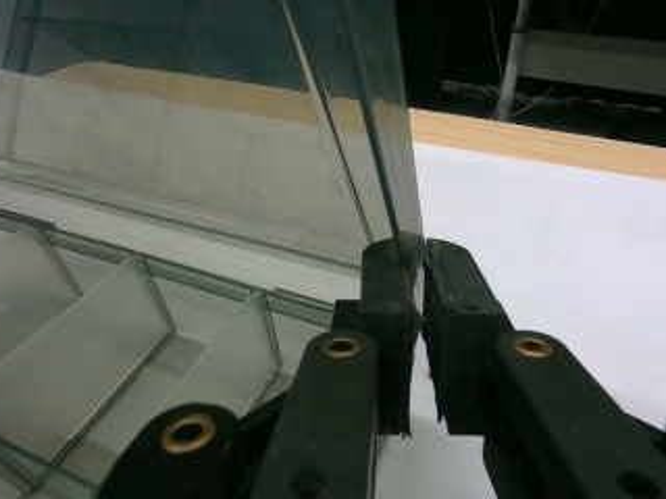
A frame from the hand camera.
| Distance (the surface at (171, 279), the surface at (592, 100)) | 204.8 centimeters |
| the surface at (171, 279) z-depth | 16.0 centimeters |
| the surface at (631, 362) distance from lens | 15.8 centimeters |
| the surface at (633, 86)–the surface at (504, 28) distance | 46.7 centimeters |
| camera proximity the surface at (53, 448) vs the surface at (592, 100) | the surface at (53, 448) |
